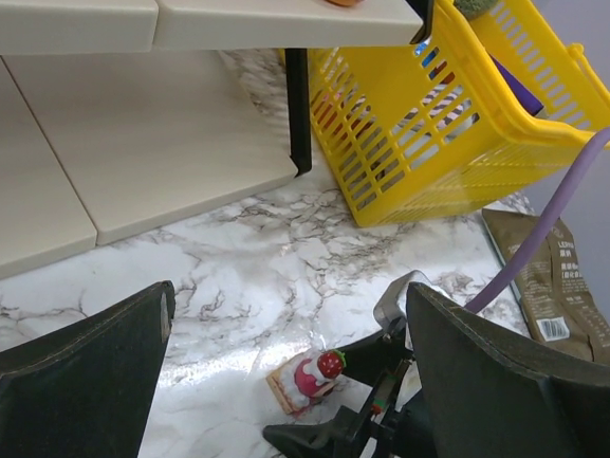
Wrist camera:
### which one is more distant the surface at [262, 453] or the surface at [43, 50]
Return JSON.
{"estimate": "surface at [262, 453]"}

### 40 cm: is the surface at [55, 271] farther than that from the camera? Return JSON.
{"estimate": false}

### whether the surface at [219, 258] is farther from the viewer than the surface at [82, 356]
Return JSON.
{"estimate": true}

### Checking: how far is the surface at [188, 402] from my camera right now? (Unit: centimeters) A rough figure will do. Return JSON.
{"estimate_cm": 33}

### Give me the depth of the surface at [285, 0]. (Unit: centimeters) A rough figure will do. Return JSON.
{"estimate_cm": 24}

